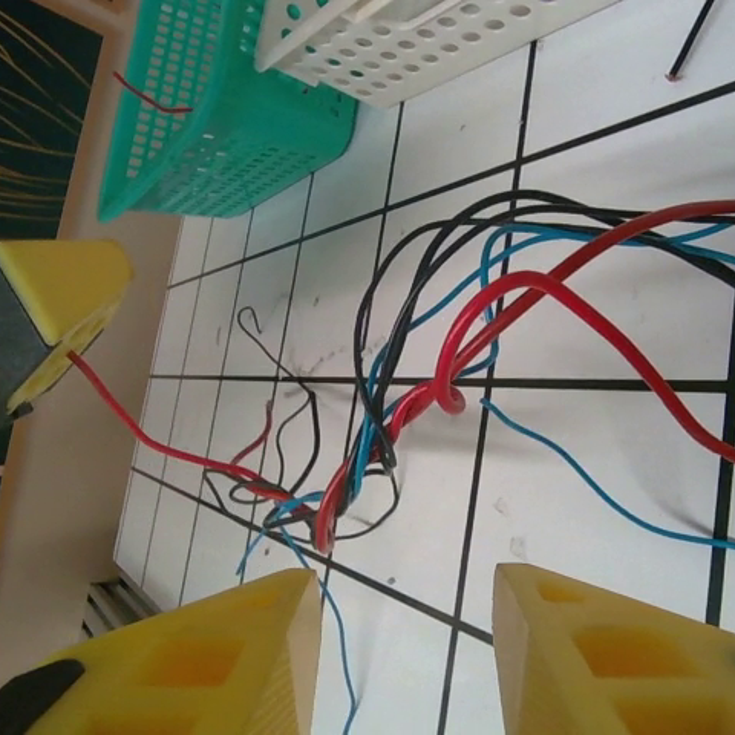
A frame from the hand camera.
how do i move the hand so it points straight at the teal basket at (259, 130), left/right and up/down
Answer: I'd say 3.2 inches to the left and 1.7 inches up.
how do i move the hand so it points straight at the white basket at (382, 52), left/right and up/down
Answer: I'd say 0.3 inches to the left and 3.2 inches up.
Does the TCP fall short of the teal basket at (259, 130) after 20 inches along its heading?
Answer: No.
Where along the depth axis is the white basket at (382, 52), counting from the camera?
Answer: Maybe 11.8 inches.
